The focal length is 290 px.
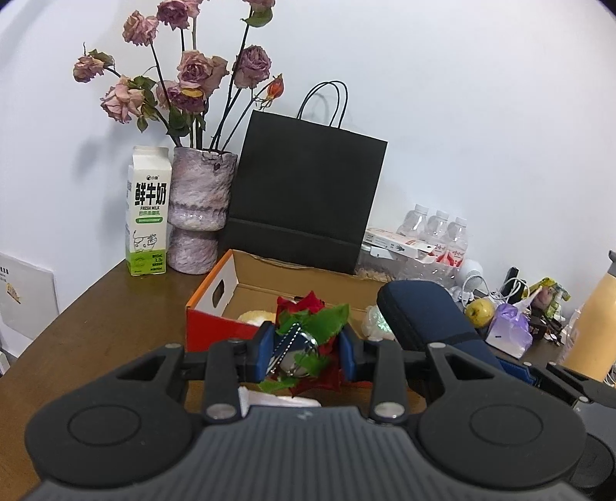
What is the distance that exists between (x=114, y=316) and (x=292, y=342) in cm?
34.7

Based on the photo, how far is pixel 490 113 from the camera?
572 mm

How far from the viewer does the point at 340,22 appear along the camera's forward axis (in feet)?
1.593

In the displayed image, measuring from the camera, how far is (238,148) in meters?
0.570

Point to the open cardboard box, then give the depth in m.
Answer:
[215,296], 0.398 m

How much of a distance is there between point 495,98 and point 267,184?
25.60 inches

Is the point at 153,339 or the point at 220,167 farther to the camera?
the point at 220,167

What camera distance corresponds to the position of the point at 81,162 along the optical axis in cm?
53.0

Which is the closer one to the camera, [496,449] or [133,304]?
[496,449]

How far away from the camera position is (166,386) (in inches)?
2.64

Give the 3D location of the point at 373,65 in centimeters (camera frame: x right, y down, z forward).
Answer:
(15.0, -42.8, 52.7)

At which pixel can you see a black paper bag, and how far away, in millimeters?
(304, 200), 507 millimeters

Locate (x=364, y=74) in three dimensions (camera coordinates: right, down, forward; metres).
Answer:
(0.128, -0.403, 0.534)

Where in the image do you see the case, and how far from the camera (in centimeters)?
(427, 312), 18.2 centimeters

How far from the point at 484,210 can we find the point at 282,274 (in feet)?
1.838

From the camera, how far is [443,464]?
39mm

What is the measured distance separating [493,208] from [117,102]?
86.8 cm

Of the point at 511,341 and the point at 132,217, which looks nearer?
the point at 132,217

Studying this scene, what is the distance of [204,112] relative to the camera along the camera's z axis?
1.321ft

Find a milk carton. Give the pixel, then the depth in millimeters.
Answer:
(148, 216), 445 millimeters

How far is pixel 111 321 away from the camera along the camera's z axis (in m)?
0.331
